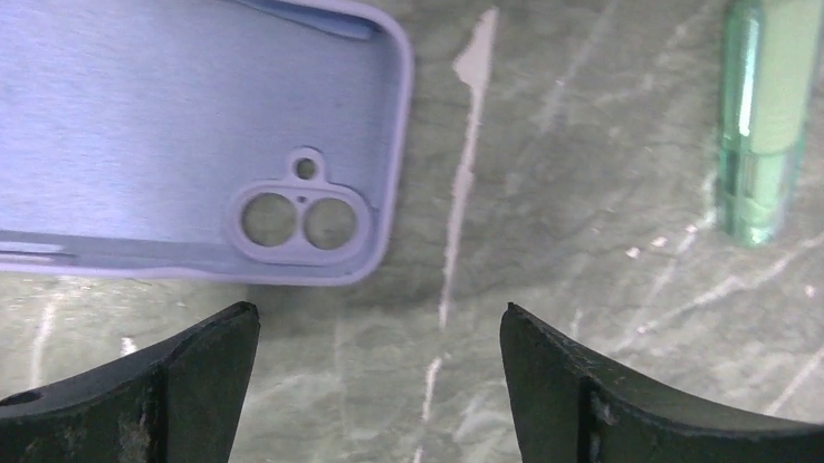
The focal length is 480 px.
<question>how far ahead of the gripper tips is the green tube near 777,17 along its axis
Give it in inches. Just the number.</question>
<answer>2.4</answer>
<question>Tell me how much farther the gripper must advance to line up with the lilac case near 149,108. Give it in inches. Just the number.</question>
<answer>1.0</answer>
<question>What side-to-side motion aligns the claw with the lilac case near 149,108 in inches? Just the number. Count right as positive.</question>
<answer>-2.3</answer>
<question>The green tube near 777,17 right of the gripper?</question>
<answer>yes</answer>
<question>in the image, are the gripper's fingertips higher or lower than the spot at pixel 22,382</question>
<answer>higher</answer>
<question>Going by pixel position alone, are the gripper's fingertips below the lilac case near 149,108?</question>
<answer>yes</answer>
